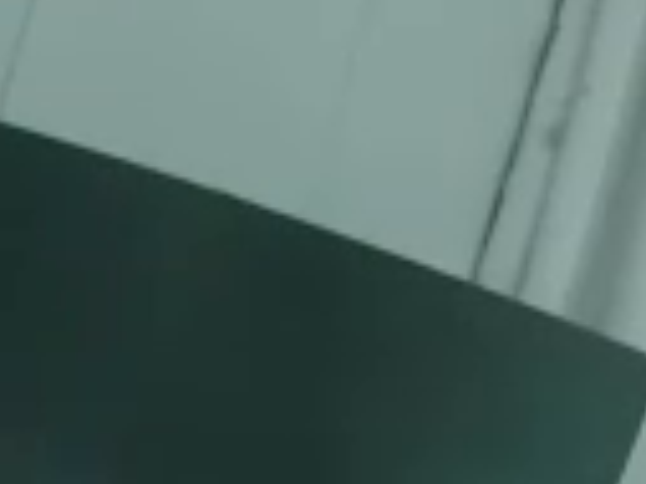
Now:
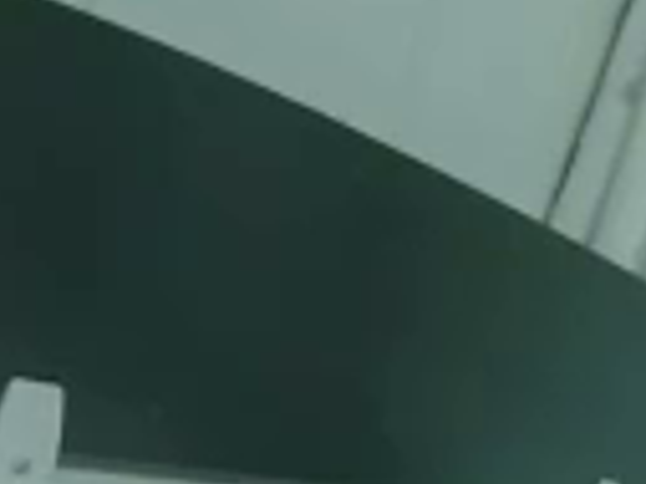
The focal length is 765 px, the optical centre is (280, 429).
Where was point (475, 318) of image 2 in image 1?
[404, 376]
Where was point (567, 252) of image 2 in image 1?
[493, 304]
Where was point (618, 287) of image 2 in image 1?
[547, 333]
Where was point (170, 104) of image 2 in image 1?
[82, 198]
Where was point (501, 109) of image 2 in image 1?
[423, 161]
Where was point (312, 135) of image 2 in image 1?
[228, 215]
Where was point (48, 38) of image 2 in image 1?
out of view
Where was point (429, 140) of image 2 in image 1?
[353, 198]
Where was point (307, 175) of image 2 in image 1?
[225, 255]
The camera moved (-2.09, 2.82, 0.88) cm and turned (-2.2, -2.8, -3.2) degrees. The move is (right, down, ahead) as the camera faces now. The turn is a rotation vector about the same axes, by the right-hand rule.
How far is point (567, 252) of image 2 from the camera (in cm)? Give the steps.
In image 1: (493, 304)
Lens distortion: too large to triangulate
Depth ≈ 59.1 cm
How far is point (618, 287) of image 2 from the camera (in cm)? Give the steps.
In image 1: (547, 333)
Lens distortion: too large to triangulate
Depth ≈ 64.3 cm
